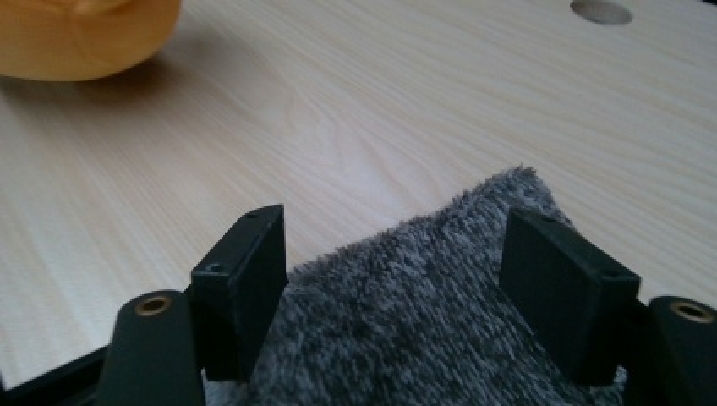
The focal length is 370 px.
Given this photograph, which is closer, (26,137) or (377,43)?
(26,137)

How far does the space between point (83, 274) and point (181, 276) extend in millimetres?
41

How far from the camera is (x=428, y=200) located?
180 mm

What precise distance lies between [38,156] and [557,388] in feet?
0.834

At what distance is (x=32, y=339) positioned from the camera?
137 millimetres

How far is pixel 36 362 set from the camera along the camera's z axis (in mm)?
132

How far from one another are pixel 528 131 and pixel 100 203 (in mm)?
230

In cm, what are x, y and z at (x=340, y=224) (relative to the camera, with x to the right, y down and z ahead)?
(-0.8, 1.0, 17.1)

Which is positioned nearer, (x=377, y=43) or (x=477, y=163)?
(x=477, y=163)

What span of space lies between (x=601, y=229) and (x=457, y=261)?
0.320 ft

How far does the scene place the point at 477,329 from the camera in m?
0.100

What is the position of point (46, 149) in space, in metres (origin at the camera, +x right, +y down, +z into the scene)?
(-0.168, -0.029, 0.197)

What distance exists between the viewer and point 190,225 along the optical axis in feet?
0.554

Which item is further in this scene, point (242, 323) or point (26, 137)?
point (26, 137)

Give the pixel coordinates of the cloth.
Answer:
[474, 229]

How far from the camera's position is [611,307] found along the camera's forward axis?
2.63 inches

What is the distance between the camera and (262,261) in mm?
82

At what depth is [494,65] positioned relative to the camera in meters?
0.254
